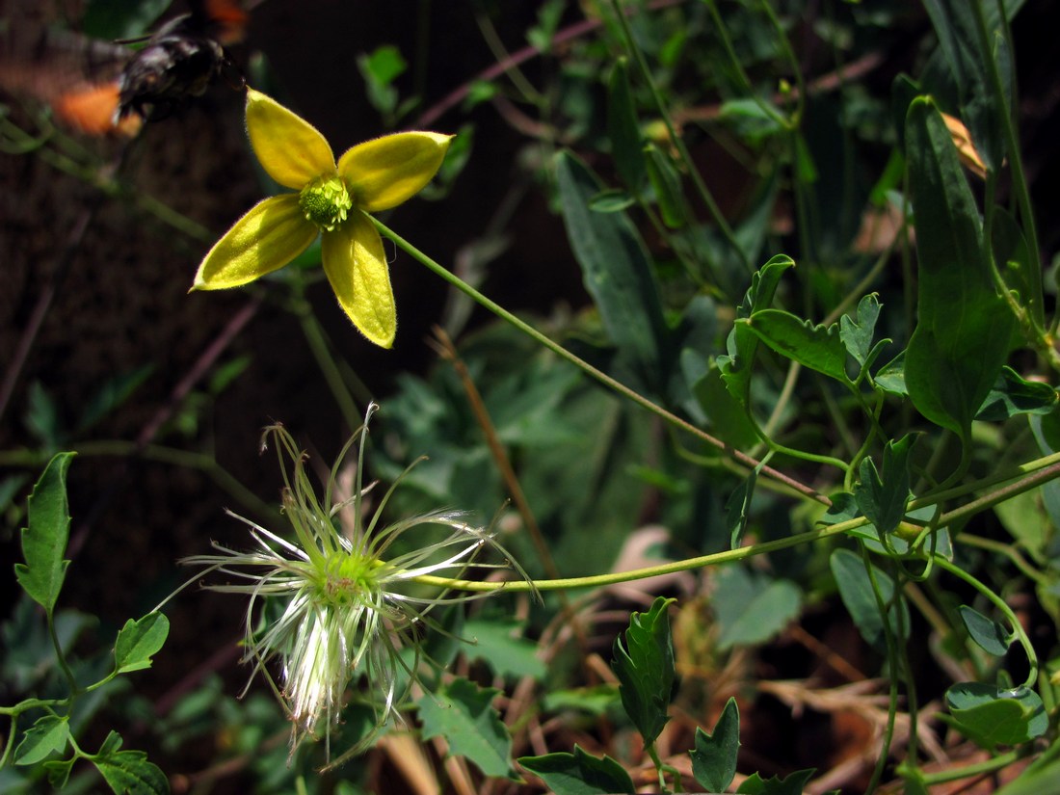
- Tell me the distance between the camera and the yellow flower. [metres]
- about 0.221 m
- Tell me the distance between the camera and the broad green leaf at 950,285. [metres]
- about 0.194 m
- Tell me the distance between the camera and the vine stem at 595,372. [metres]
- about 0.217 m
- Tell me the distance between the camera and the leaf with serrated edge at 46,536. [metres]
- about 0.216 m
- Tell me the distance between the camera and the point at 350,288. [metres]
- about 0.221 m
- Tell me the distance between the camera and the point at 51,558. [metres]
- about 0.216 m
